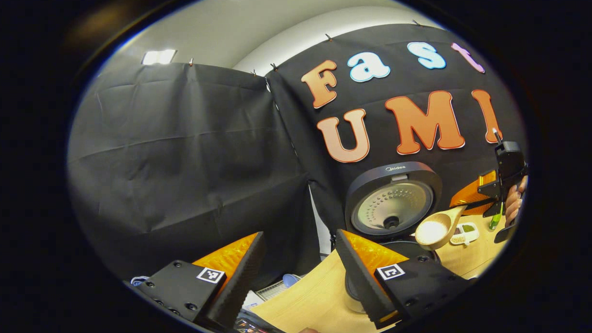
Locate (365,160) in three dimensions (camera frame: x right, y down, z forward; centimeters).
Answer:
(37.1, -3.6, 76.2)

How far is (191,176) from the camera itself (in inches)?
20.61

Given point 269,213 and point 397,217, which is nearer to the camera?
point 397,217

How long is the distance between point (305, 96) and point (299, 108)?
0.112 m

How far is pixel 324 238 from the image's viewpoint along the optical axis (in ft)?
4.253

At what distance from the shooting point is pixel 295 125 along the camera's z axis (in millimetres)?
1036

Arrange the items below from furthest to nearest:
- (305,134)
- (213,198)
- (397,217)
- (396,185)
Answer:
(305,134) → (213,198) → (397,217) → (396,185)

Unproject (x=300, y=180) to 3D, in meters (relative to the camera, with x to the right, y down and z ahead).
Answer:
(0.033, 0.115, 1.107)

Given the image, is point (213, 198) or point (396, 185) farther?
point (213, 198)

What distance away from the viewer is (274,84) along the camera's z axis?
41.51 inches

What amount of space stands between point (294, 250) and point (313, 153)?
2.799 feet

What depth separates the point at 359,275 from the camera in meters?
0.067

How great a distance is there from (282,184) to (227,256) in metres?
0.863

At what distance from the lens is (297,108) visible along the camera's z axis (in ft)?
3.338

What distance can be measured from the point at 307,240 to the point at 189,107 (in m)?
1.342

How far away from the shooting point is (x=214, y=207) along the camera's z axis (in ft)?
1.880

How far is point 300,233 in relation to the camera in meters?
1.089
